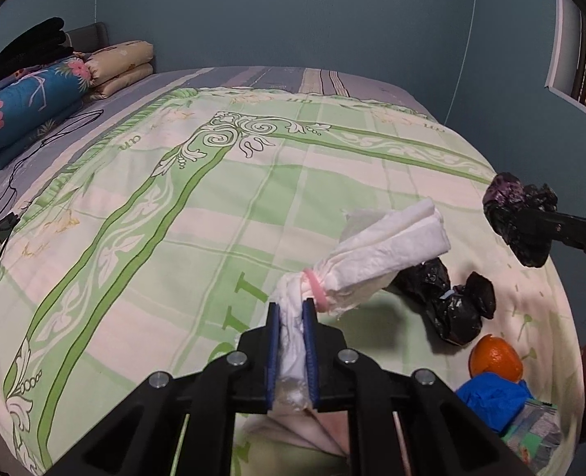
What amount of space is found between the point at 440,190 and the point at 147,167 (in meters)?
0.462

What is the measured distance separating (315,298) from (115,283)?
19.9 cm

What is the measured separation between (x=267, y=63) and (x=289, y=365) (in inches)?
66.42

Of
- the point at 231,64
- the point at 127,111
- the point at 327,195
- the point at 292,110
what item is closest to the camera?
the point at 327,195

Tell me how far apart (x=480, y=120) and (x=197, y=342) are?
4.920ft

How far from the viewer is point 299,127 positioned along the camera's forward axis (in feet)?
1.500

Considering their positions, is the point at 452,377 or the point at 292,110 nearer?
the point at 452,377

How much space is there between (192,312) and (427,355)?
0.199 metres

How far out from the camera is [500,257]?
0.250 m

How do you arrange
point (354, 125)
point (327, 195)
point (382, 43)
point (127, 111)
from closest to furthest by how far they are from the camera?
point (327, 195) < point (354, 125) < point (127, 111) < point (382, 43)

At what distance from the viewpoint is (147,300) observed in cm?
19.1

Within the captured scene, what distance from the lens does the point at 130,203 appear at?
28.3cm

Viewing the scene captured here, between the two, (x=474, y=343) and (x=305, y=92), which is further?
(x=305, y=92)

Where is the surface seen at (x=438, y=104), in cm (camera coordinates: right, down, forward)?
(95.4, -88.3, 127.7)

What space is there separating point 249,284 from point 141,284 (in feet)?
0.343

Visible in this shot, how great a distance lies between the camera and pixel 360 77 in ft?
4.048

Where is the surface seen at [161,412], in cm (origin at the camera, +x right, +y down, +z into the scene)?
(-3.4, 4.5, 4.7)

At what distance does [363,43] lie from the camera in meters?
1.125

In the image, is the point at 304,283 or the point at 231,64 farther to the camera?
the point at 231,64

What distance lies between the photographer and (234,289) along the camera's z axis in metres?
0.208

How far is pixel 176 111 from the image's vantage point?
512mm

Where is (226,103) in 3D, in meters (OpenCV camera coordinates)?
(-0.165, -0.339, 0.550)

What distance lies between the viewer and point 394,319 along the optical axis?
0.639 feet
